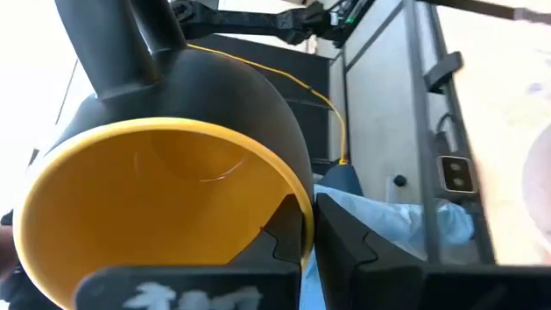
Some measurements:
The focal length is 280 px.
<question>Need depth of the surface at 402,111 from the camera. (in cm)</question>
<answer>The picture puts the surface at 402,111 at a depth of 161.8 cm.</answer>
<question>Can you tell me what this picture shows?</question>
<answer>A close-up from a gripper's camera shows a rounded object that is black outside and yellow inside, with dark gripper jaws at its rim and a yellow cable, a light blue cloth and grey panels behind it.</answer>
<question>From the camera's point of view, how much farther is the surface at 8,39 than the surface at 77,204 in cm?</question>
<answer>Measured from the camera, the surface at 8,39 sits behind the surface at 77,204 by 216.5 cm.</answer>
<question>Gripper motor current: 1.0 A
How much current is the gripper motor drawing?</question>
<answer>1.0 A</answer>
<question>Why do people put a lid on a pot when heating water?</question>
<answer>A lid keeps heat and steam in, so the water boils sooner.</answer>
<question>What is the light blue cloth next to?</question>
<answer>The light blue cloth is next to a grey panel with a dark frame.</answer>
<question>Please identify which of the yellow bowl @ 163,208 and the surface at 401,88 is nearest the camera.</question>
<answer>From the camera's viewpoint, the closer of the yellow bowl @ 163,208 and the surface at 401,88 is the yellow bowl @ 163,208.</answer>
